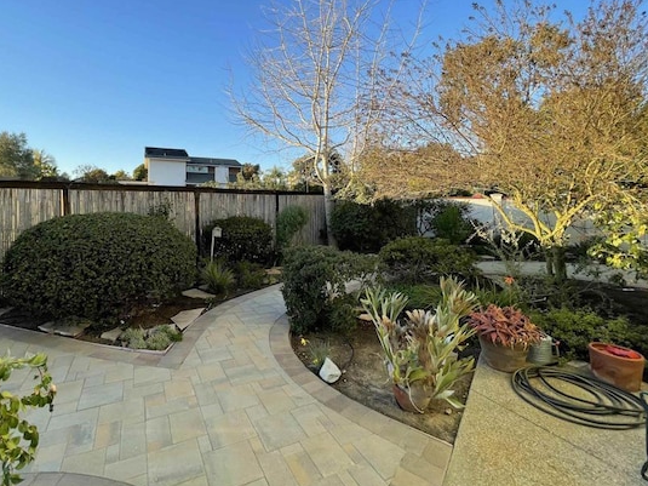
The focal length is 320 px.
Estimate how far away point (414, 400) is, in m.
2.449
